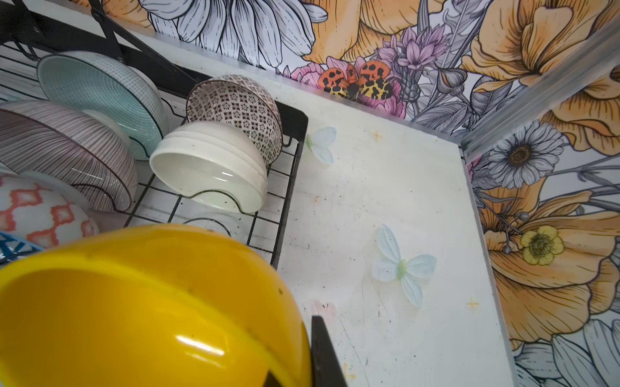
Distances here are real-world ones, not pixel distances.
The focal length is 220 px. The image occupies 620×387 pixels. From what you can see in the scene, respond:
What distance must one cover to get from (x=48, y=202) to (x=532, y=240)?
0.626 metres

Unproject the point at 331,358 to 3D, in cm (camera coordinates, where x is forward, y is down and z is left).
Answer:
(6.9, 4.6, -0.9)

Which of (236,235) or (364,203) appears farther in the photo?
(364,203)

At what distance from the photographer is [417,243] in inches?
13.70

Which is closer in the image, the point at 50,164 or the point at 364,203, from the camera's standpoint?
the point at 50,164

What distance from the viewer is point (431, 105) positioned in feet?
1.513

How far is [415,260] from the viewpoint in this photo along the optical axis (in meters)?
0.334

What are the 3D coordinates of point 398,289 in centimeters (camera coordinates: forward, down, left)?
(30.8, 11.2, -13.4)

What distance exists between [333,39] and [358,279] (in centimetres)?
37.8

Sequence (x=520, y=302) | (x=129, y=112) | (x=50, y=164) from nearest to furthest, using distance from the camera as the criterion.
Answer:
(x=50, y=164) < (x=129, y=112) < (x=520, y=302)

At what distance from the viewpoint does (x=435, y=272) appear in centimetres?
33.5

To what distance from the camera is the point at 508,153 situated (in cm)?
44.6

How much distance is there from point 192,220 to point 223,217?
37 millimetres

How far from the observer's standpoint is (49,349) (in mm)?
79

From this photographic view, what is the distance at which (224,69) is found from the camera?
1.315ft

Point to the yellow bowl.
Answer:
(150,301)

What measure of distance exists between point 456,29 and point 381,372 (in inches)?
18.98

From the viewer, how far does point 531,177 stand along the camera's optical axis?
0.397 m
